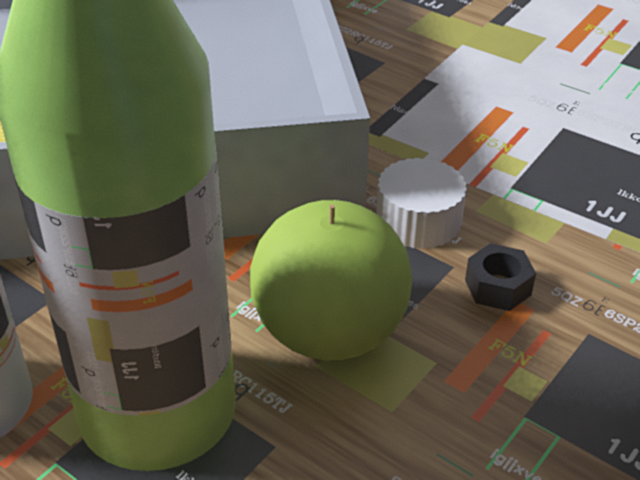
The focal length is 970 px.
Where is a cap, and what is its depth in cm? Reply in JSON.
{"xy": [422, 201], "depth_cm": 54.3}
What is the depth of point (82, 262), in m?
0.36
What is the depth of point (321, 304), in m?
0.44
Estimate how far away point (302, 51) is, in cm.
71.2
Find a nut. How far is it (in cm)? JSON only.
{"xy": [500, 266], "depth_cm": 53.3}
